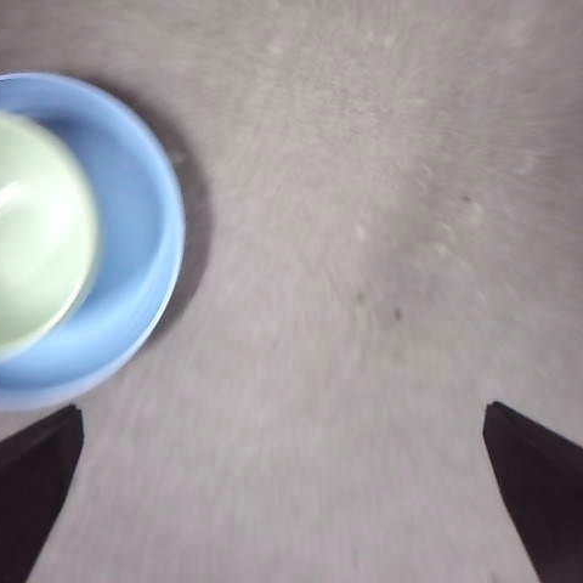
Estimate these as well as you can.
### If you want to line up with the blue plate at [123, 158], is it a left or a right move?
Left.

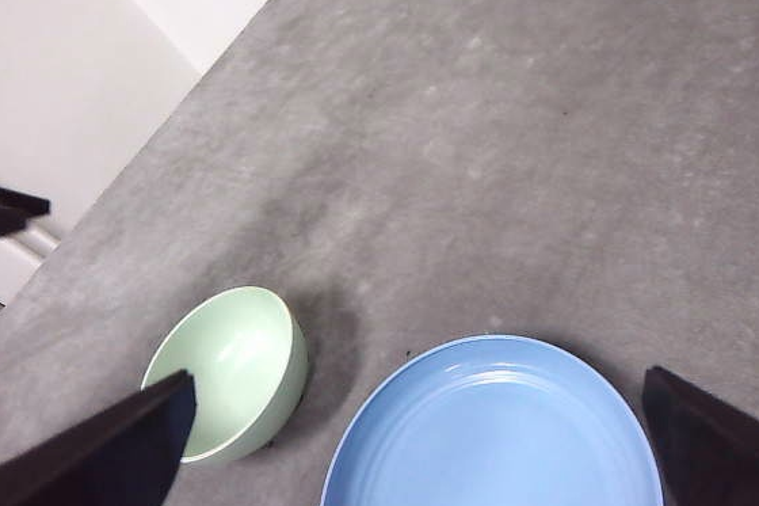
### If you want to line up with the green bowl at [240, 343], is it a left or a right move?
Left.

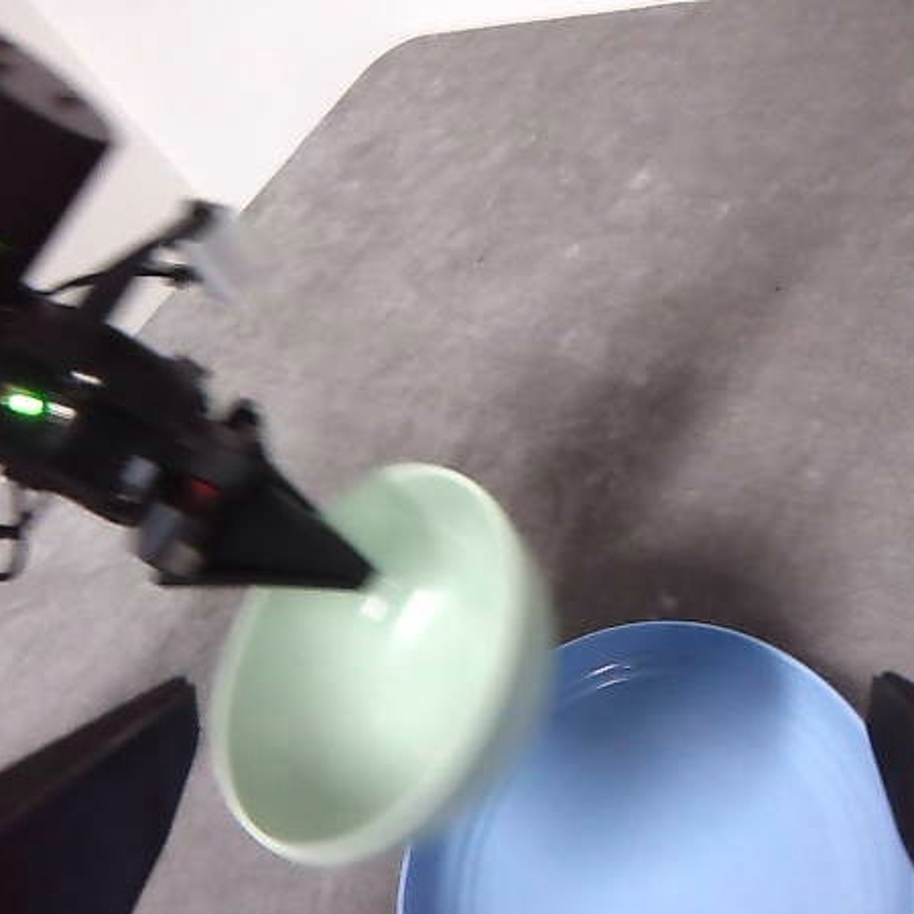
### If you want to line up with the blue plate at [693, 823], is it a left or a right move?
Right.

